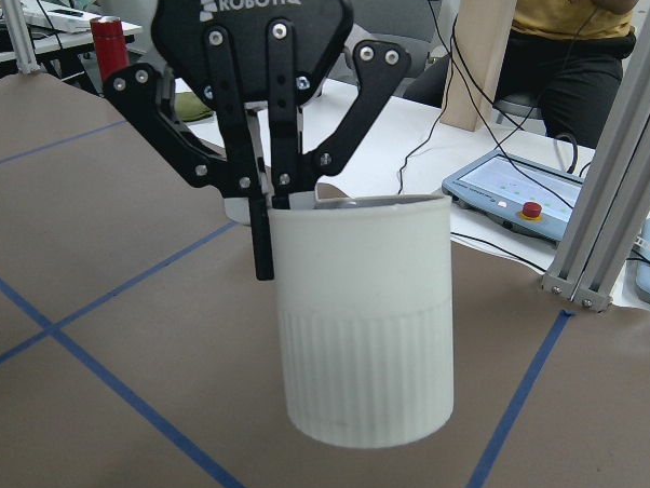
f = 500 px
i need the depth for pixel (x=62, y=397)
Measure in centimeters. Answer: 43.0
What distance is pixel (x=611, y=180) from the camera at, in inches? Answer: 18.4
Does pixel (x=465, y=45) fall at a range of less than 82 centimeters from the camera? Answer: no
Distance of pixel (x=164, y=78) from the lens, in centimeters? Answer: 22.2
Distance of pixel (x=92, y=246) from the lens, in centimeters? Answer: 60.8
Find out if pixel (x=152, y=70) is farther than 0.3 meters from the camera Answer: no
